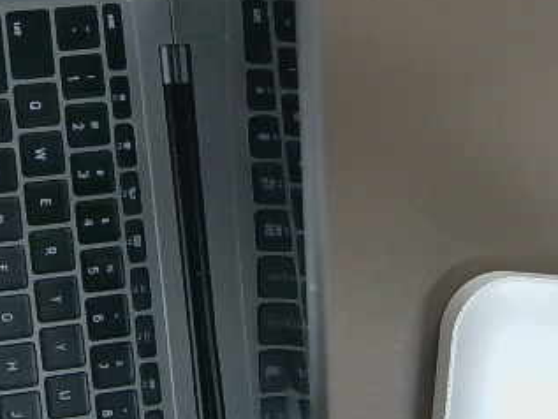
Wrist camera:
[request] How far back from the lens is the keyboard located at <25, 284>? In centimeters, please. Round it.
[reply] About 32 centimeters
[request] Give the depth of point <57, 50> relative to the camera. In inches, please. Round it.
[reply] About 12 inches
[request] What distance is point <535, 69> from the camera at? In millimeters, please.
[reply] About 352 millimeters
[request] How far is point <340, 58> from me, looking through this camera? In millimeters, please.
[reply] About 336 millimeters
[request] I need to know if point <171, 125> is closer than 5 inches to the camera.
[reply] No
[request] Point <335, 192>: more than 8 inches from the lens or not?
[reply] Yes
